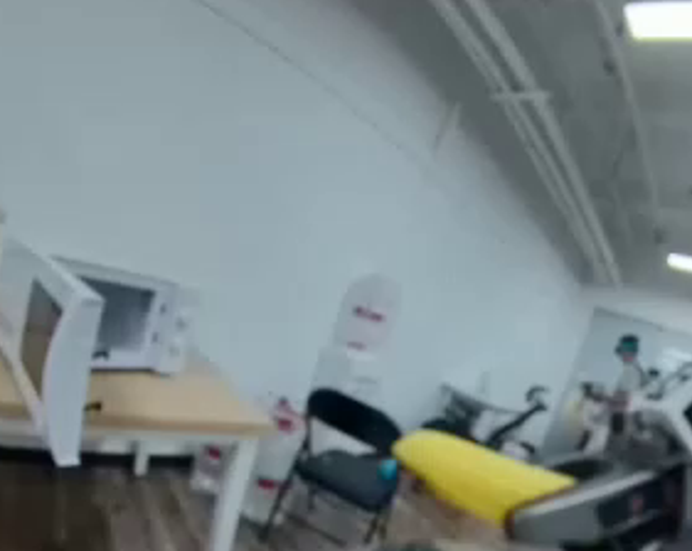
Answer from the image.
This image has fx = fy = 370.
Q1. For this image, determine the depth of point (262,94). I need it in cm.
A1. 176 centimeters.

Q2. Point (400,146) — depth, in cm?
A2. 232 centimeters.

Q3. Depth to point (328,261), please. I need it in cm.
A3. 212 centimeters.

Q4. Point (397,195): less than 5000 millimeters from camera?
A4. Yep.

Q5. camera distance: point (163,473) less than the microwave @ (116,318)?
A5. Nope.

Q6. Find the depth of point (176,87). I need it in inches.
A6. 60 inches.

